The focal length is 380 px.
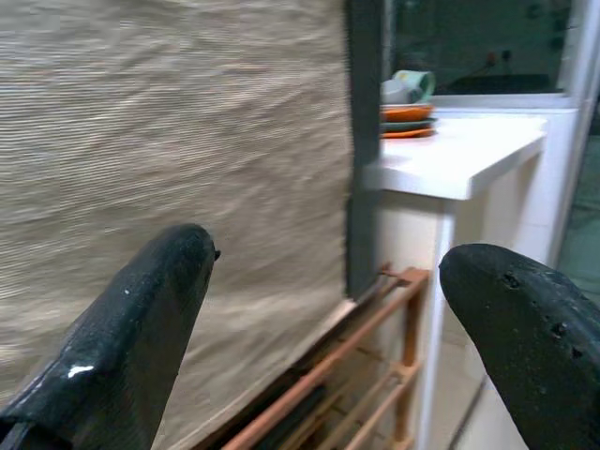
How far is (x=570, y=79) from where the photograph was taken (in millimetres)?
852

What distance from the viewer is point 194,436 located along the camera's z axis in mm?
286

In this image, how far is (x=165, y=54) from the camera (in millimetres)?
223

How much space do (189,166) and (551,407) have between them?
0.225 m

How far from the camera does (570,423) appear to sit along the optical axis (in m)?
0.062

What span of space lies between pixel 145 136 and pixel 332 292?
0.850 ft

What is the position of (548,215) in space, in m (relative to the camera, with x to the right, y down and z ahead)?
(0.602, -0.013, 0.905)

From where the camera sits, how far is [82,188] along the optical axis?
0.668 feet

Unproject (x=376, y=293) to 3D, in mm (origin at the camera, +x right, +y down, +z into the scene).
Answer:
(108, 102, 528)

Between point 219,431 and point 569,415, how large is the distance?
1.056 feet

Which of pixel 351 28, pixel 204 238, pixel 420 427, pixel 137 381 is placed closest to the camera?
pixel 137 381

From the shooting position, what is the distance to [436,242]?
575 mm

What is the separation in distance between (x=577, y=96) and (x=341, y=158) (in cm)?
78.8

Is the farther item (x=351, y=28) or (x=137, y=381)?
(x=351, y=28)

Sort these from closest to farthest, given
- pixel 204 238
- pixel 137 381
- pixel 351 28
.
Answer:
1. pixel 137 381
2. pixel 204 238
3. pixel 351 28

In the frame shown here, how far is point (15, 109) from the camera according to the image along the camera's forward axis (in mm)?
178

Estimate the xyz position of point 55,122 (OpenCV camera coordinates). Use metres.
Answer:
(-0.122, -0.049, 0.190)

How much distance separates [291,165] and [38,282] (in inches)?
7.63

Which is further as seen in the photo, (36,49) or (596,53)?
(596,53)

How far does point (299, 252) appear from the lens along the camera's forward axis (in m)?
0.350

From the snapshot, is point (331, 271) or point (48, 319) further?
point (331, 271)

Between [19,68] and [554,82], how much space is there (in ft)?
3.509

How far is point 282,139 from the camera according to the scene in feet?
1.003
